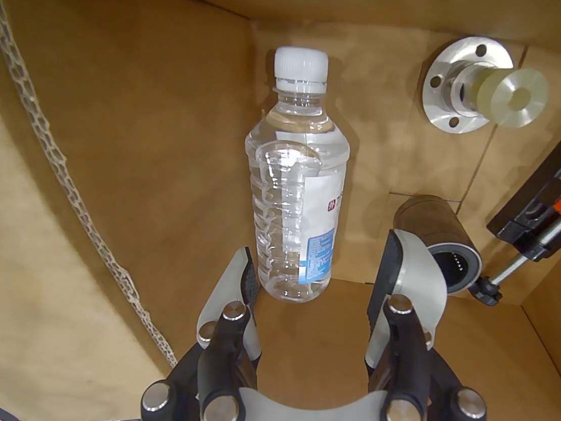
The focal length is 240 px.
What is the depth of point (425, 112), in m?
0.172
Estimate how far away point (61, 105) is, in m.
0.063
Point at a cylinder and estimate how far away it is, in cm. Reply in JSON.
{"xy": [428, 217], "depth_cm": 18.3}
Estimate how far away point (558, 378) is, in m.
0.200
